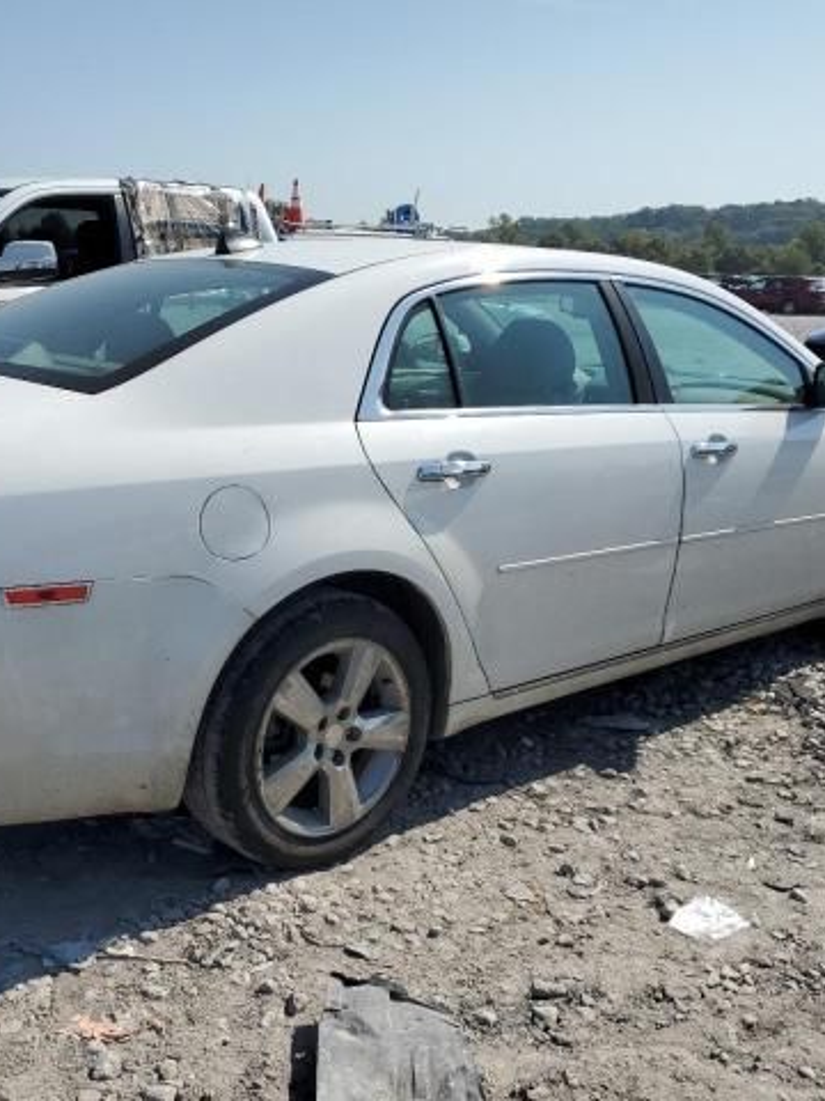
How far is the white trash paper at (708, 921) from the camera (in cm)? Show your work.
Endpoints: (675, 908), (739, 931)
Real size ≈ 17.3 cm
Size in pixels = √((739 − 675)² + (931 − 908)²) = 68 px
Focal length ≈ 1240 px
Distance = focal length × real size / size in pixels = 1240 × 17.3 / 68 = 315.5 cm
